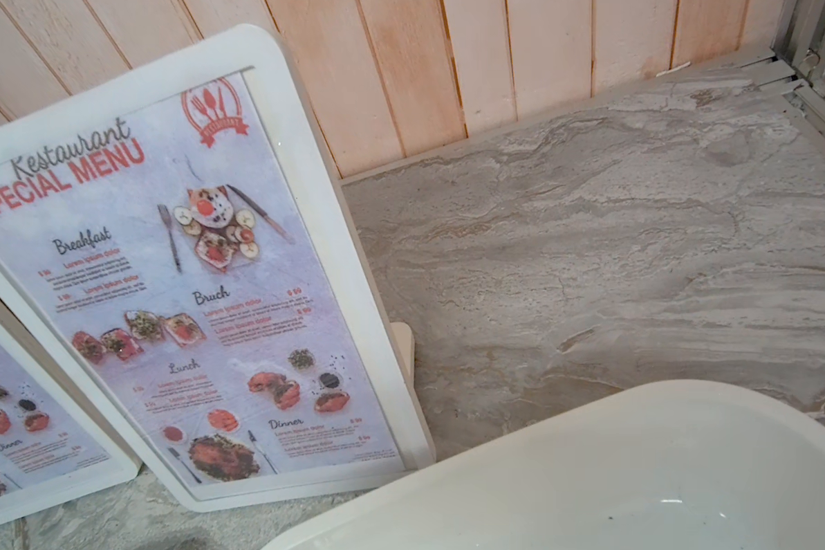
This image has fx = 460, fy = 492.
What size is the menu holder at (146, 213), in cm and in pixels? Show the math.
Real size ≈ 22.3 cm
Opposite edges: (85, 92), (258, 502)
Size in the image = √((258 − 85)² + (502 − 92)²) = 445 px
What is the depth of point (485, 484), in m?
0.202
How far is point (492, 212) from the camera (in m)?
0.372
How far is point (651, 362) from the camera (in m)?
0.265
